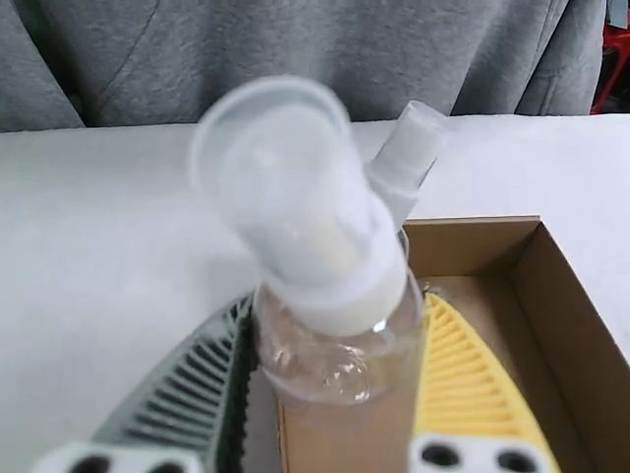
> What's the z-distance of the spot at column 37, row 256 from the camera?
Approx. 30 cm
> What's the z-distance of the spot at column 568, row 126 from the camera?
Approx. 44 cm
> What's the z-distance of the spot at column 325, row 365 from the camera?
Approx. 11 cm
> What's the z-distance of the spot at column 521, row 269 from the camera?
Approx. 29 cm
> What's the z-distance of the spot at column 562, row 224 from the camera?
Approx. 35 cm
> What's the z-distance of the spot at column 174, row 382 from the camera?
Approx. 9 cm
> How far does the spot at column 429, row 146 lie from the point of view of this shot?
Approx. 16 cm
